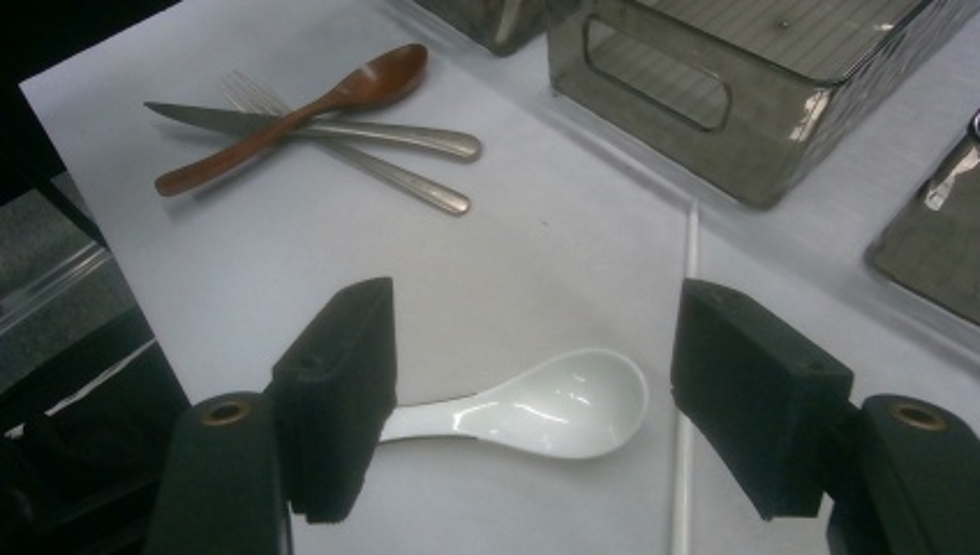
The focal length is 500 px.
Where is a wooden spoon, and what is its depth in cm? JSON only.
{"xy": [387, 77], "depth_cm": 31.6}
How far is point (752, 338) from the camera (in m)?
0.076
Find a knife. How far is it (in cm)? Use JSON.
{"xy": [454, 144], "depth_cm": 29.1}
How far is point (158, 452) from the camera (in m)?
0.276
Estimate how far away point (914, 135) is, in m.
0.254
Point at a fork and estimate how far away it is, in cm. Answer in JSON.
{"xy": [253, 98], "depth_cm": 34.3}
